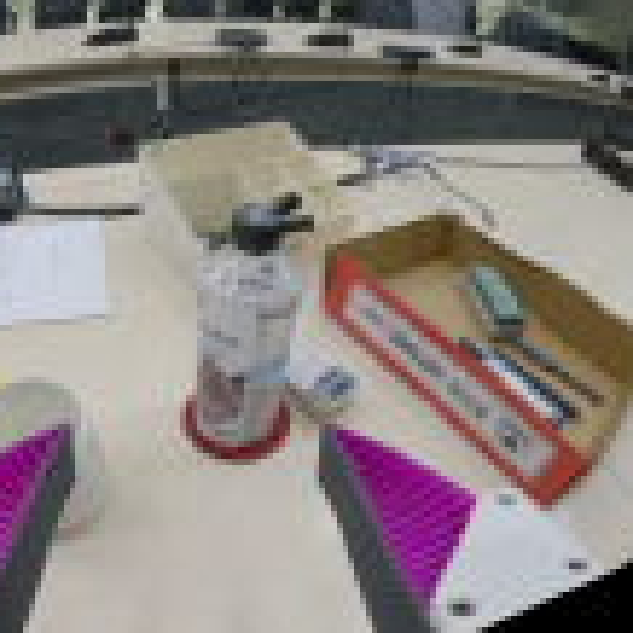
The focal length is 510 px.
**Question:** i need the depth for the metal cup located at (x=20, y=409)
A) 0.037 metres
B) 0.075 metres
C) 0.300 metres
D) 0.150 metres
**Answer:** C

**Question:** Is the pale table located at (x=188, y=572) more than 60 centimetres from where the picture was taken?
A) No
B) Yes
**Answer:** A

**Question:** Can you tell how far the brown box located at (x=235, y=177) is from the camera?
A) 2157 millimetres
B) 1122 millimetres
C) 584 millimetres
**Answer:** C

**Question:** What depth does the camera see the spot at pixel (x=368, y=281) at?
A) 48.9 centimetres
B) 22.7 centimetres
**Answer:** A

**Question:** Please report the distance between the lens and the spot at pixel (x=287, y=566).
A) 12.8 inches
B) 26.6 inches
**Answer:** A

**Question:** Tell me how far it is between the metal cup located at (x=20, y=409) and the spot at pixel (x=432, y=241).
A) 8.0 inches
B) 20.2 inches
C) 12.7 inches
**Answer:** B

